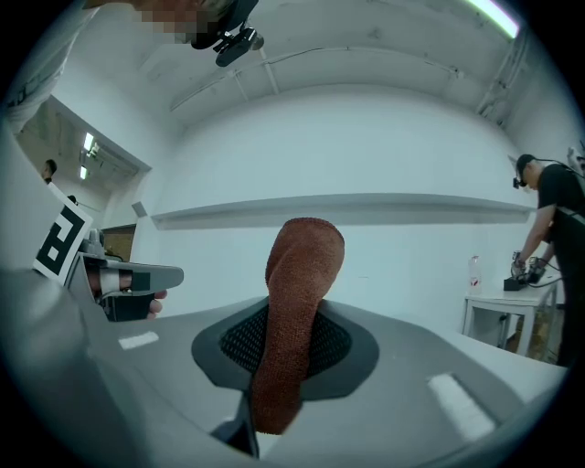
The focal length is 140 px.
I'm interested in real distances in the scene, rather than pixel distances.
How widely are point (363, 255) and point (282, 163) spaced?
33.63 inches

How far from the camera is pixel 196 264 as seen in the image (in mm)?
1065

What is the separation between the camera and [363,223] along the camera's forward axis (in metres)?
0.856

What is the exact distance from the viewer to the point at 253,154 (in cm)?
106.6

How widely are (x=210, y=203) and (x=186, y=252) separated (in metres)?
0.557

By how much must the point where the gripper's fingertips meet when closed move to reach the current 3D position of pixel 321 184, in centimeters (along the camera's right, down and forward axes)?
(19.4, -35.1, 74.2)

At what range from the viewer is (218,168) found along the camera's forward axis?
3.713ft

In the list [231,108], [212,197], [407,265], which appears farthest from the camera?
[231,108]

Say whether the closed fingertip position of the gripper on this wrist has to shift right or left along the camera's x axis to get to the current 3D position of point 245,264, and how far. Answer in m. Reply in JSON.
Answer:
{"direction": "left", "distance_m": 0.334}

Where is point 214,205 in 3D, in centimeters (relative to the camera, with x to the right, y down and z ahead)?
(-62.2, -20.3, 101.0)

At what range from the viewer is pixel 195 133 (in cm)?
149.6

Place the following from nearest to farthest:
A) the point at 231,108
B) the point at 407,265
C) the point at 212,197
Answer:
the point at 407,265
the point at 212,197
the point at 231,108

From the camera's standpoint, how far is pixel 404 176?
2.406 ft

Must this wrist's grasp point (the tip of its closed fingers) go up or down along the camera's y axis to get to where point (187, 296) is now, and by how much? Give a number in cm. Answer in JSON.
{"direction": "down", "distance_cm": 55.0}

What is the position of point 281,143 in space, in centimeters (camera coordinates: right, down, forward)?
(-8.3, -71.3, 102.5)

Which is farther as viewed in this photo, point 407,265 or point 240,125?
point 240,125

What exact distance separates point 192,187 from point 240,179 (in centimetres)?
59.9

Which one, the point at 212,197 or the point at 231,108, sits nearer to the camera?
the point at 212,197

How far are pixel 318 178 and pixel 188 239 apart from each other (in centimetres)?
128.3

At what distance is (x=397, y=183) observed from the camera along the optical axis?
73.6 cm

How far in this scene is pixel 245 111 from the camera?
1323 mm

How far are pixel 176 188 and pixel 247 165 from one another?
37.29 inches

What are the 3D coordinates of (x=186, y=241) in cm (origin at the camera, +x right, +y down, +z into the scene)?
(-102.5, 10.9, 115.4)

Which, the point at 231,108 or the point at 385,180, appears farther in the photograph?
the point at 231,108

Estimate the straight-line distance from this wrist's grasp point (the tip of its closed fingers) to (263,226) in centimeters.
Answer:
92.6

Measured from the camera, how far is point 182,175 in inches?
50.51

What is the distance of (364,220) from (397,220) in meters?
0.238
